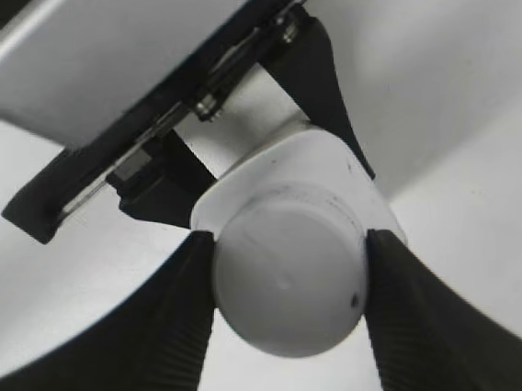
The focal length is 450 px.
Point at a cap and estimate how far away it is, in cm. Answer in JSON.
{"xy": [287, 283], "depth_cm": 10.2}
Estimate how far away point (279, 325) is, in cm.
10.3
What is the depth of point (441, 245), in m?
0.22
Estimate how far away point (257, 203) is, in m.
0.10
